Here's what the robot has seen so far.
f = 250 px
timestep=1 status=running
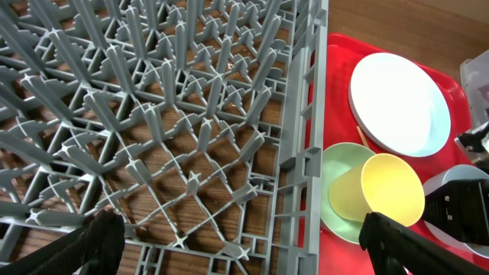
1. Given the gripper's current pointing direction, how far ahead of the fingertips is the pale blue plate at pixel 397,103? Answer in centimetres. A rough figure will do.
~33 cm
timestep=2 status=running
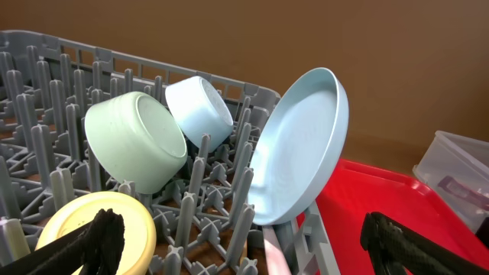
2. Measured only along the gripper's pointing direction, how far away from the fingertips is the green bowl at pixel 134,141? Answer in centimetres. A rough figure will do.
~13 cm
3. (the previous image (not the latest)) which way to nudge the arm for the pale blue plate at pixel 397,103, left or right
right
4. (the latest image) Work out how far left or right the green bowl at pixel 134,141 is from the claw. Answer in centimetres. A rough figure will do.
10 cm left
